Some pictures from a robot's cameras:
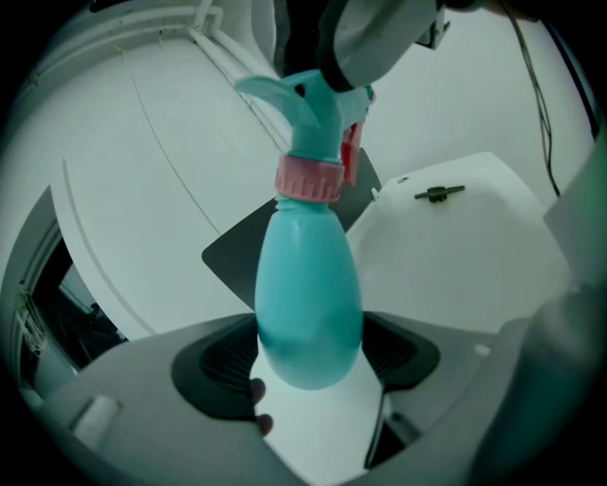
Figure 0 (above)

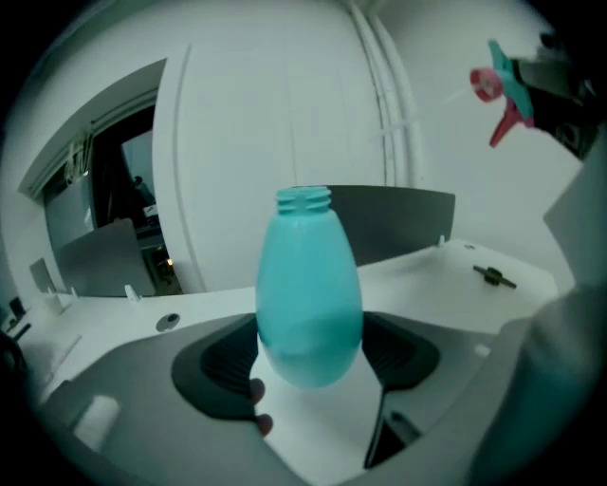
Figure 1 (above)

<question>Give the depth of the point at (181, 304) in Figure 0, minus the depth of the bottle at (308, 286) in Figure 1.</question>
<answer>0.338 metres</answer>
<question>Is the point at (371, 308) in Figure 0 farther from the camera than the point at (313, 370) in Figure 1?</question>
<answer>yes</answer>
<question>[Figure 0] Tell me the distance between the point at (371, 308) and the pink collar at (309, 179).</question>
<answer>0.271 metres</answer>
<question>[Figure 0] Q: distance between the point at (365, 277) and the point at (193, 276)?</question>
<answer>0.564 metres</answer>
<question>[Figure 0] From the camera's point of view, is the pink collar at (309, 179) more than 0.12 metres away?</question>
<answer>no</answer>
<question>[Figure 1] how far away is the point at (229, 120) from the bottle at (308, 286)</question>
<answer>0.648 metres</answer>
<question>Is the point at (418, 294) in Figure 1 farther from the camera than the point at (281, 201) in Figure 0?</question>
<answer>yes</answer>
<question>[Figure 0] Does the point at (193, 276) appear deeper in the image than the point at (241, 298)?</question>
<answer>yes</answer>
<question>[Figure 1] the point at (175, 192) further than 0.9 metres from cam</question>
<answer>no</answer>
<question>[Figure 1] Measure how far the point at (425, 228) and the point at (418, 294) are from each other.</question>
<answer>0.336 metres</answer>
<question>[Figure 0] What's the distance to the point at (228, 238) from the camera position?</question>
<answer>0.308 metres</answer>
